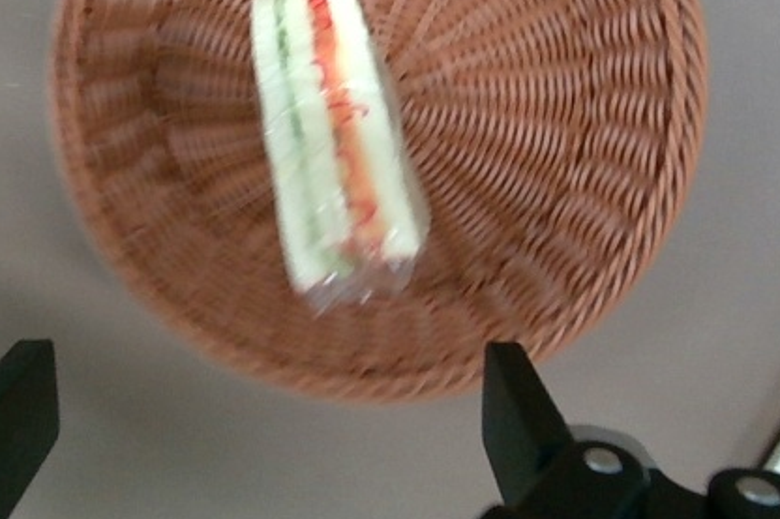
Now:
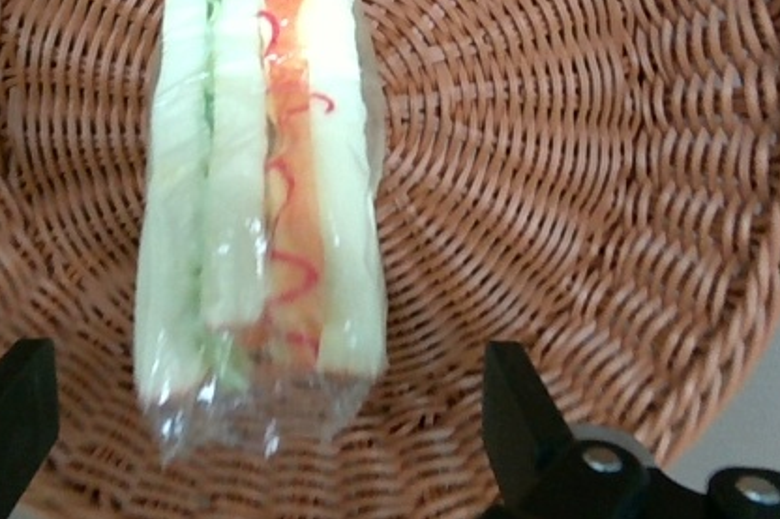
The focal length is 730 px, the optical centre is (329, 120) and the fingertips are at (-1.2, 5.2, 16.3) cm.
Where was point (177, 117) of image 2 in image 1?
[281, 137]
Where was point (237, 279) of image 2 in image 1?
[333, 221]
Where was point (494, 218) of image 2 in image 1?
[499, 141]
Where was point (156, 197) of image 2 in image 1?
[281, 184]
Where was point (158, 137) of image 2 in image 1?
[274, 149]
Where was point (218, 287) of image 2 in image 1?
[324, 227]
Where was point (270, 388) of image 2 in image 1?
[362, 270]
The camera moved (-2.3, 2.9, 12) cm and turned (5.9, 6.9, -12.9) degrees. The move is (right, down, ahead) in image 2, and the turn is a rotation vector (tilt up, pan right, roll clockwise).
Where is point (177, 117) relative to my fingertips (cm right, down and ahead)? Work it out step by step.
Same point in image 1: (281, 137)
Lens distortion: small
Without the rotation = (281, 137) rotated by (-5.9, -6.9, 12.9) degrees = (180, 191)
Shift in y = 191 - 117 = 74 px
Pixels from centre = 191 - 120 = 71 px
Depth = (focal length * move down - pixels from centre * move ahead) / shift = (730 * 2.9 - 71 * 12) / 74 = (2117 - 852) / 74 = 1265 / 74 = 17.1 cm
Right of the camera = (x - centre x) * depth / focal length = (177 - 329) * 17.1 / 730 = -3.6 cm
Down from the camera = (y - centre y) * depth / focal length = (117 - 120) * 17.1 / 730 = -0.1 cm
From the fingertips = (right, down, depth) - fingertips = (-3.6, -0.1, 17.1) - (-1.2, 5.2, 16.3) = (-2.4, -5.3, 0.8) cm
Would closing now pinch that exact spot? no
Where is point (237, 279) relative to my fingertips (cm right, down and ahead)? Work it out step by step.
Same point in image 1: (333, 221)
Lens distortion: small, but the shift is too small to rely on once the turn is undone
Depth: about 14.6 cm
Right of the camera = (x - centre x) * depth / focal length = (237 - 329) * 14.6 / 730 = -1.8 cm
Down from the camera = (y - centre y) * depth / focal length = (279 - 120) * 14.6 / 730 = 3.2 cm
From the fingertips = (right, down, depth) - fingertips = (-1.8, 3.2, 14.6) - (-1.2, 5.2, 16.3) = (-0.6, -2.0, -1.7) cm
Would closing now pinch that exact spot? no
